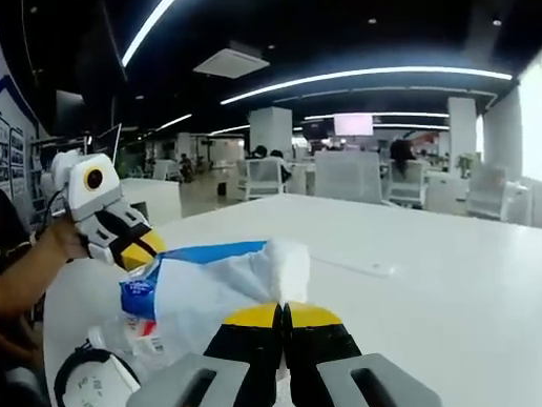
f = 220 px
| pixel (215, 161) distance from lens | 17.3 ft |
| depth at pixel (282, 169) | 10.2 ft |
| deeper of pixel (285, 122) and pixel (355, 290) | Pixel (285, 122) |
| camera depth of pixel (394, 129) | 14.6 ft |
